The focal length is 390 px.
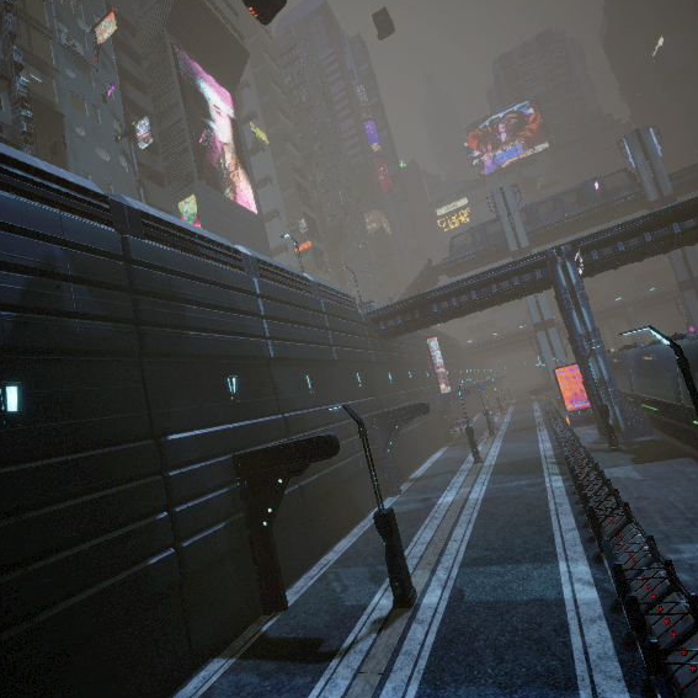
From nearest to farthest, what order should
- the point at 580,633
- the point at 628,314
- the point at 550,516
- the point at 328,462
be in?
the point at 580,633
the point at 550,516
the point at 328,462
the point at 628,314

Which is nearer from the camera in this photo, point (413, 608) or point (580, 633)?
point (580, 633)

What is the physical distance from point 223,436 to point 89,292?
5.59 meters

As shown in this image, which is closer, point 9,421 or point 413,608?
point 9,421

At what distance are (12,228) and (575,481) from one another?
59.8ft

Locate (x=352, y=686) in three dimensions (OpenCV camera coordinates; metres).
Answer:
(0.08, 6.84, 7.80)

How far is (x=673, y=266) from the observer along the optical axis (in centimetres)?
4094

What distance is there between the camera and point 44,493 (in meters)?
7.83

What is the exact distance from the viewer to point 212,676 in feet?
30.7

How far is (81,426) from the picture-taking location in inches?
356

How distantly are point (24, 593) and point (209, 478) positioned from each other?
493 cm

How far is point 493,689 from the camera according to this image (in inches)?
271

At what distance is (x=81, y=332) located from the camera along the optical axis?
9476 mm

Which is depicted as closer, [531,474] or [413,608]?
[413,608]

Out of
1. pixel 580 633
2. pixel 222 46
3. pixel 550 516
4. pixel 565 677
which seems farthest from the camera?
pixel 222 46

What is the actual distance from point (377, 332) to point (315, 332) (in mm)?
9636

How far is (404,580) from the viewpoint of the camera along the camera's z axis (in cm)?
1034

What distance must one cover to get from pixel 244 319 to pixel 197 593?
30.2ft

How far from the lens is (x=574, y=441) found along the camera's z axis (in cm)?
2042

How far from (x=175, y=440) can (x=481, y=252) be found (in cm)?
4700

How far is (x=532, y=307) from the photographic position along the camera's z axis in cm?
4614

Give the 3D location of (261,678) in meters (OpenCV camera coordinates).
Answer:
(-1.99, 7.54, 8.80)

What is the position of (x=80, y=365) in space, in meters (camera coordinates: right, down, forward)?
(-6.44, 0.39, 9.44)
